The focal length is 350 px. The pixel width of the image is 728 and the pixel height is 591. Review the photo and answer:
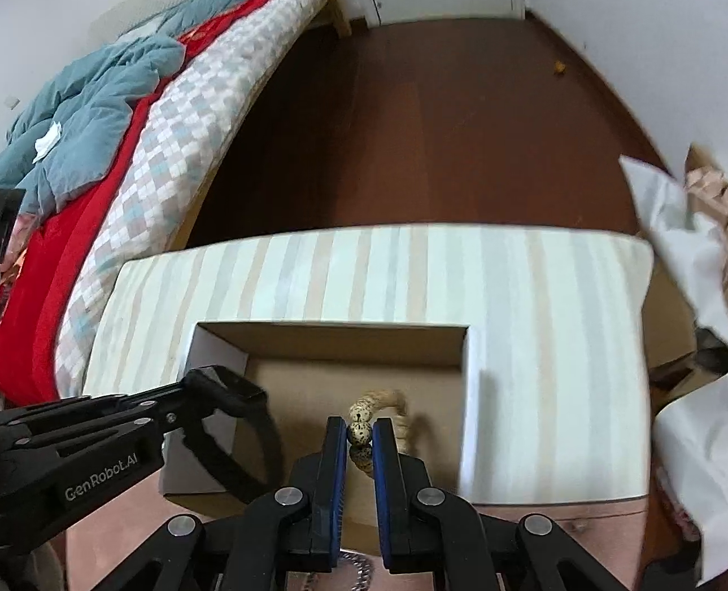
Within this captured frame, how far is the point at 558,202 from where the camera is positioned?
79.4 cm

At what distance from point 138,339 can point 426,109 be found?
1.13 meters

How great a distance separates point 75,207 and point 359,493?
63.1 cm

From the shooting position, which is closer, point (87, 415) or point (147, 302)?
point (87, 415)

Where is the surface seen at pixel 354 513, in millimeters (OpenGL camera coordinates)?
(-6, -144, -199)

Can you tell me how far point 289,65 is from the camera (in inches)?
61.48

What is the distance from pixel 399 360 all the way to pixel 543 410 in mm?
106

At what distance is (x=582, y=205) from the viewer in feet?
2.54

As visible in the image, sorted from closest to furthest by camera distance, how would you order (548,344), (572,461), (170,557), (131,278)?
(170,557) → (572,461) → (548,344) → (131,278)

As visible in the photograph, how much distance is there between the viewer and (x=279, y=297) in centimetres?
29.6

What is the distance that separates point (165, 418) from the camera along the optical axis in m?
0.14

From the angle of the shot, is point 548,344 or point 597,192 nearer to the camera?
point 548,344

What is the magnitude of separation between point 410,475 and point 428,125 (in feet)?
3.77

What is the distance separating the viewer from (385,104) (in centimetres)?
114.6

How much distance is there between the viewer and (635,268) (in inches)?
9.58

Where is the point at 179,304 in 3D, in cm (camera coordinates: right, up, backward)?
(-19.0, -0.5, -32.6)

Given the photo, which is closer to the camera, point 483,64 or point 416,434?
point 416,434

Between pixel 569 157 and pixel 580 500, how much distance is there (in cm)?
100.4

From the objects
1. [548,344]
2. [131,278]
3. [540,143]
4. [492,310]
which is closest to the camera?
[548,344]

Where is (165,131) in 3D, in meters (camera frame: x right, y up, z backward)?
(-0.346, 0.304, -0.497)

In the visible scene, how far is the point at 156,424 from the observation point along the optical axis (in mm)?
109

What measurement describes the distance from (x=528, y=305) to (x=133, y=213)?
0.51 metres

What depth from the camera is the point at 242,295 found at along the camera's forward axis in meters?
0.31
